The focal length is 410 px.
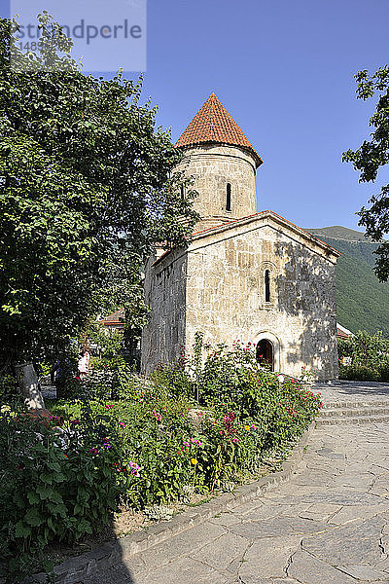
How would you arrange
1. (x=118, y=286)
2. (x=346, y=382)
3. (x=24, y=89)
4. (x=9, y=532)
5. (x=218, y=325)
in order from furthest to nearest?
(x=346, y=382) > (x=218, y=325) > (x=118, y=286) > (x=24, y=89) > (x=9, y=532)

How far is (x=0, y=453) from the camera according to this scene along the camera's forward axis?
149 inches

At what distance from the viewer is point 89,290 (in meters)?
10.0

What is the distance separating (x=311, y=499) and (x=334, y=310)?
46.0 feet

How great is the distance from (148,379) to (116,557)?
8.73 meters

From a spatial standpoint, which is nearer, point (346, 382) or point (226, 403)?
point (226, 403)

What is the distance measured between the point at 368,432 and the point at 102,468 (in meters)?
8.01

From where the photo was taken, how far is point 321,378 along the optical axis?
1795 cm

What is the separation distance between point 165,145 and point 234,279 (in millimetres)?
6855

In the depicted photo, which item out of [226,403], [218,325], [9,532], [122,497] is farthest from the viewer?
[218,325]

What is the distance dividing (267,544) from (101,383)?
19.9 feet

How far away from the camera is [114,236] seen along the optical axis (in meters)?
10.8

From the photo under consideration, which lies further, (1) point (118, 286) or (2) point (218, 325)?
(2) point (218, 325)

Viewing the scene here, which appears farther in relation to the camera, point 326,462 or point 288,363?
point 288,363

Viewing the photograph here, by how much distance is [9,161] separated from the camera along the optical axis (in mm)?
7141

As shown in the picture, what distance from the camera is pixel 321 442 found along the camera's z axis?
858 cm

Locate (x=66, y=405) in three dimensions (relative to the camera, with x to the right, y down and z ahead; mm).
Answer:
(-3404, 3016, 10914)

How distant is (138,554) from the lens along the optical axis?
147 inches

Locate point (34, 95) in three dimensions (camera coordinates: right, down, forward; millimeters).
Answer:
(-3448, -4223, 8836)

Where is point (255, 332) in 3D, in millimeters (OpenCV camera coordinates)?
(2446, 1624, 16500)

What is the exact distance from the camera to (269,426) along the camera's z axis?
6684 millimetres

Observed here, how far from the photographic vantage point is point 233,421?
5844 mm

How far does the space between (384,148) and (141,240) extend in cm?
1079
